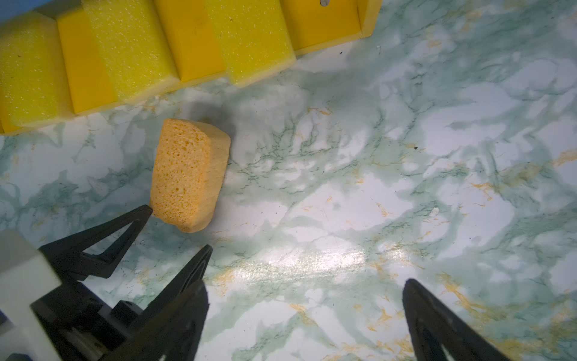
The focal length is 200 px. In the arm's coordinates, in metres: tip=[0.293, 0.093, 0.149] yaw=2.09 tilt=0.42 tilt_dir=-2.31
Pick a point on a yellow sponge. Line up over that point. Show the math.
Yellow sponge: at (127, 32)
Spot straight below the gripper: (316, 216)
Gap right in the picture: about -0.201 m
Gap up in the picture: about 0.185 m
Picture right, in the arm's axes = (cos(yaw), sin(yaw)) = (cos(2.09), sin(2.09)) = (-0.496, 0.868)
Picture up, in the arm's axes = (-sin(yaw), cos(yaw)) = (-0.868, -0.496)
Move = gap right * picture right + gap up * picture up = -0.201 * (-0.496, 0.868) + 0.185 * (-0.868, -0.496) = (-0.061, -0.266) m
Target = tip + move = (0.293, 0.093) + (-0.061, -0.266) = (0.232, -0.173) m
Distance to move = sqrt((-0.061)^2 + (-0.266)^2) = 0.273 m
Lined up to begin with (within 0.02 m)? 0.273 >= 0.02, so no
